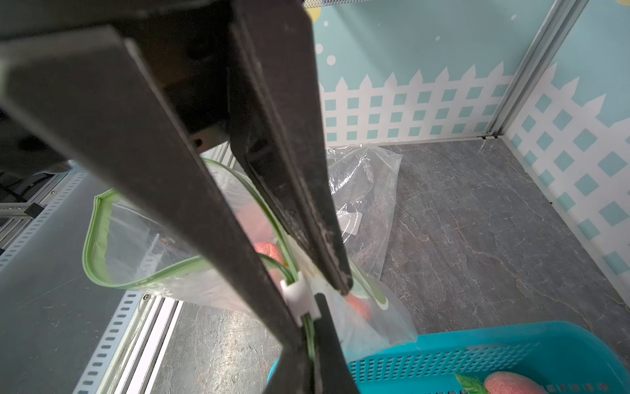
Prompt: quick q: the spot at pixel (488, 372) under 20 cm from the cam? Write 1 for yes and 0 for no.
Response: 0

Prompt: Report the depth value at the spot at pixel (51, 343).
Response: 38.6 cm

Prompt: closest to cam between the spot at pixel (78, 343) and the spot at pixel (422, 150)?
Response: the spot at pixel (78, 343)

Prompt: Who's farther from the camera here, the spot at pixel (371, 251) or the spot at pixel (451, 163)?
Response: the spot at pixel (451, 163)

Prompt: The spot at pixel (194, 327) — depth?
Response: 37.7 cm

